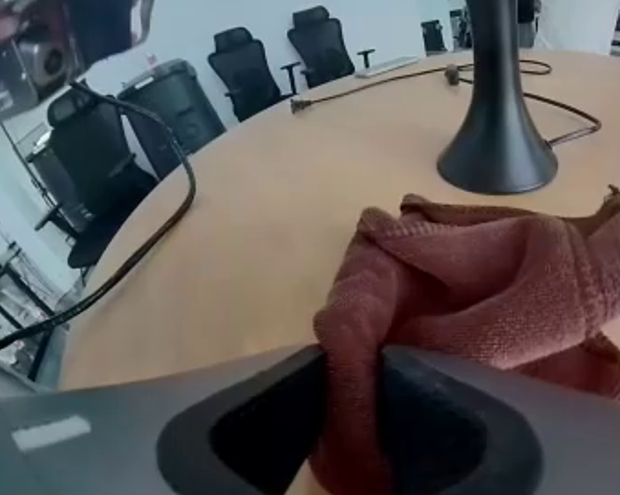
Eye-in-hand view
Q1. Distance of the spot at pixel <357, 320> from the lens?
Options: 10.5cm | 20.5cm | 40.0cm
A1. 10.5cm

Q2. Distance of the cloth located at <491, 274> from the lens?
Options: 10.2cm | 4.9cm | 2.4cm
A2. 10.2cm

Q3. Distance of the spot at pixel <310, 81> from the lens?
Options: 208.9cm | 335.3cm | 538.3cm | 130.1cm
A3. 208.9cm

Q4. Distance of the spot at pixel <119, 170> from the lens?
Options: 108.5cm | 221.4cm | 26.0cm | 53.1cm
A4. 108.5cm

